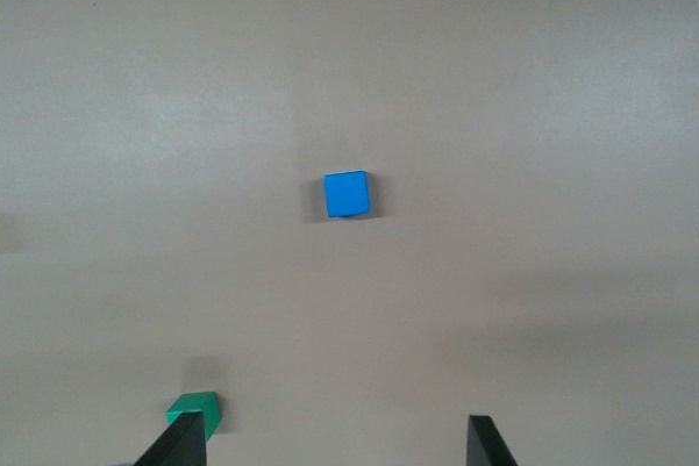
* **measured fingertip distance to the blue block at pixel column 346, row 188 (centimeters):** 38.7
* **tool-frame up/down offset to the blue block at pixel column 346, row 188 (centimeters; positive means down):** -10.4
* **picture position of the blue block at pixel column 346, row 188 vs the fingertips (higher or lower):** higher
